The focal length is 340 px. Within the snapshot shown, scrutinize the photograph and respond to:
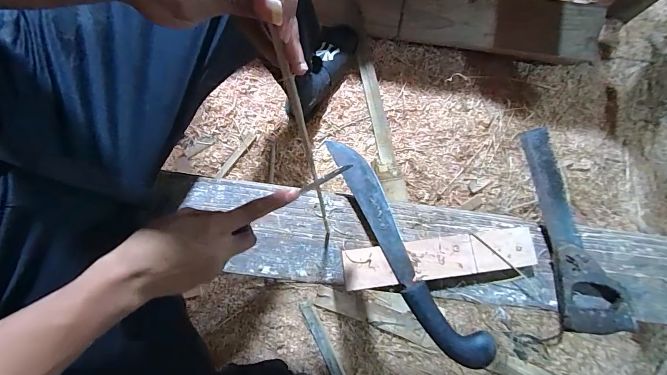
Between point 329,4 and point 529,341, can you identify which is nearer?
point 329,4

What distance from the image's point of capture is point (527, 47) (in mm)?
936

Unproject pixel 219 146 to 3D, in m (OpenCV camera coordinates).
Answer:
(-0.312, -0.113, 0.930)

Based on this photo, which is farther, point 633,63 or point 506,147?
point 633,63

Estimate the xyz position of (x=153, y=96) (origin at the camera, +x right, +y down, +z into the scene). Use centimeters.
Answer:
(-20.8, -10.6, 39.3)

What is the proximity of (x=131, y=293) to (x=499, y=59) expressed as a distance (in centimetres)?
110.6

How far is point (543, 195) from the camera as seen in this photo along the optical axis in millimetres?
498

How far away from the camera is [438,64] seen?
3.172 feet

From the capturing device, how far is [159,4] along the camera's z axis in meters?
0.199

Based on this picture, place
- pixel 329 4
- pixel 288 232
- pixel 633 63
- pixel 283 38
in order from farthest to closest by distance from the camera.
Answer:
pixel 633 63, pixel 329 4, pixel 288 232, pixel 283 38

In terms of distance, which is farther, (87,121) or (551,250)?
(551,250)

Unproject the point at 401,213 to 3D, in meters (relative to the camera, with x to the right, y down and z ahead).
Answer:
(0.101, 0.039, 0.507)

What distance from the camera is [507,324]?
39.63 inches

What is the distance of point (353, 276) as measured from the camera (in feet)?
1.530

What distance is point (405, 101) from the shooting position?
923 mm

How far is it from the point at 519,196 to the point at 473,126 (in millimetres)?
238

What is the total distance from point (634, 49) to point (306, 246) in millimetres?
1449

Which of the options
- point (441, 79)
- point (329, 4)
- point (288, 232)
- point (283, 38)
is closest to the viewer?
point (283, 38)

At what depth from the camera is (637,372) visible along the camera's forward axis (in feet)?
3.299

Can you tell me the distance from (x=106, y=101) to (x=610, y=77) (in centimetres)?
141.1

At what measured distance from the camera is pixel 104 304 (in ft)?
0.999

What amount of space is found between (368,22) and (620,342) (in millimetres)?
1178

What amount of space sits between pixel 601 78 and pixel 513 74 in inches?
12.92
